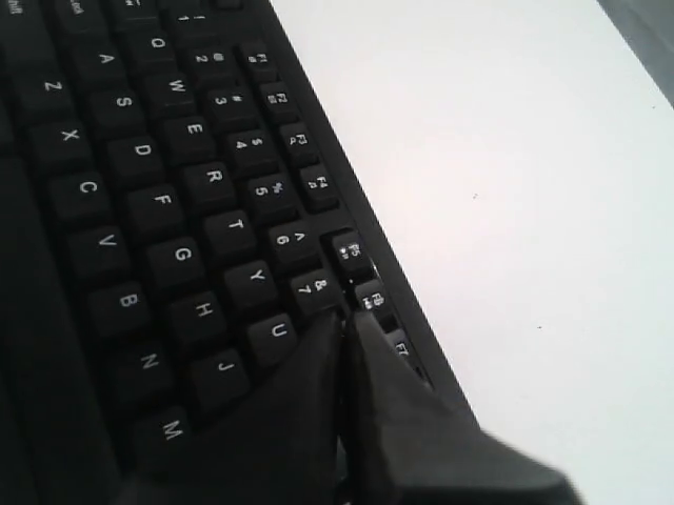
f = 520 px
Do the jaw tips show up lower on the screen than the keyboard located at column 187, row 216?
yes
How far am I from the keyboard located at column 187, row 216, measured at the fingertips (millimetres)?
79 millimetres
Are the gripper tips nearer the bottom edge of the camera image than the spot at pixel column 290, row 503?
no
